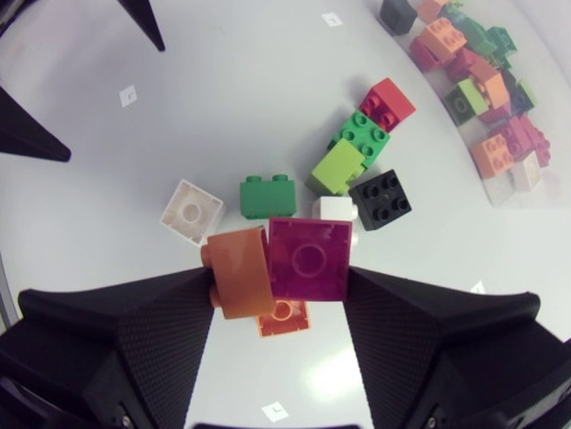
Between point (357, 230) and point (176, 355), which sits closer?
point (176, 355)

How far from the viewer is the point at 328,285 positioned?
0.109 meters

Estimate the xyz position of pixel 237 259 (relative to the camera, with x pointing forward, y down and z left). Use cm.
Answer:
(10.0, 1.7, 1.8)

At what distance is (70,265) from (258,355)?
16.9 centimetres

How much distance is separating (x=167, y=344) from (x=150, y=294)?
0.66 inches

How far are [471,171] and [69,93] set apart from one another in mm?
390

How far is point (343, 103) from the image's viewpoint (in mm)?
196

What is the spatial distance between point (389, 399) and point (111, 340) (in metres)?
0.077

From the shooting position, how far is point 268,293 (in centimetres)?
10.0

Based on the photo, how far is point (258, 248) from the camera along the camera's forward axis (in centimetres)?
10.0

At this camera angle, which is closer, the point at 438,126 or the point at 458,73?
the point at 458,73

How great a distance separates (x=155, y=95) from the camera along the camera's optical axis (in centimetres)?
18.8

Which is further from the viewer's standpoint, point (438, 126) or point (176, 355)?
point (438, 126)

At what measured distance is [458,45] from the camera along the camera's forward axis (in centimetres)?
14.1

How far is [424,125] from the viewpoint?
0.652ft

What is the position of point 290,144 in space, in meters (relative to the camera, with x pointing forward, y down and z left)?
(0.190, -0.050, -0.004)

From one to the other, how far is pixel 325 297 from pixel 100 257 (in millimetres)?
173

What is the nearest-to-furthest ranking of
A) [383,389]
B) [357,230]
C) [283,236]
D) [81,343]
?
1. [81,343]
2. [383,389]
3. [283,236]
4. [357,230]

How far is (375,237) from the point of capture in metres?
0.187

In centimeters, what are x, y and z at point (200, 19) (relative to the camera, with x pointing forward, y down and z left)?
(19.9, -18.3, 8.1)

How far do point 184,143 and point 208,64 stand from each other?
73 mm

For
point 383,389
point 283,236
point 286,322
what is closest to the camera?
point 383,389

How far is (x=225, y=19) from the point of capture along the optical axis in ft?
0.655
